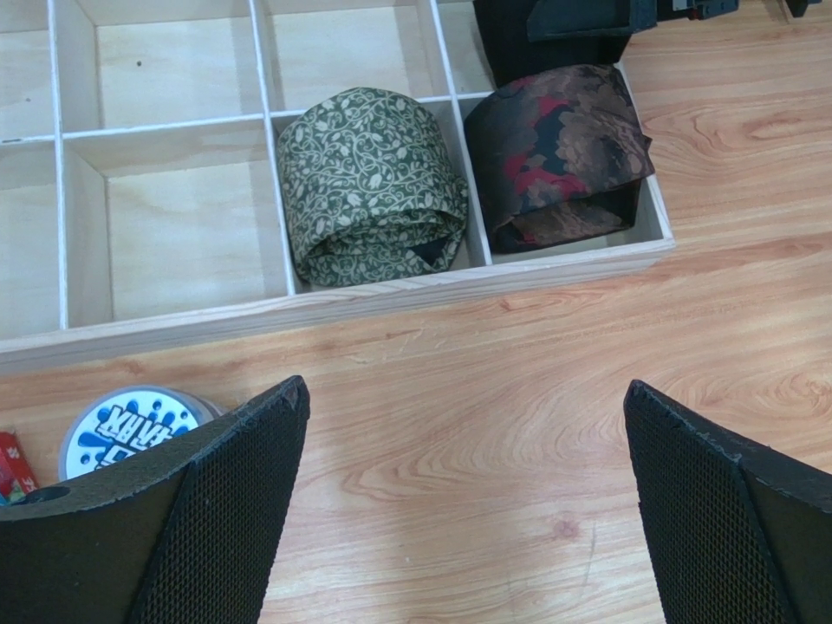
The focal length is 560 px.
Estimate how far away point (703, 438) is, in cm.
10.0
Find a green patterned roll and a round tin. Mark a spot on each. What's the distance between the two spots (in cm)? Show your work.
Green patterned roll: pixel (373, 185), depth ≈ 27.4 cm
Round tin: pixel (142, 414), depth ≈ 25.6 cm
Offset in the image plane ≈ 15.0 cm
Depth offset = 27.4 − 25.6 = 1.8 cm
Distance = √(offset in the image plane² + depth offset²) = √(15.0² + 1.8²) = 15.1 cm
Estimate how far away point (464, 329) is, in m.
0.358
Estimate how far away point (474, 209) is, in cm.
31.8
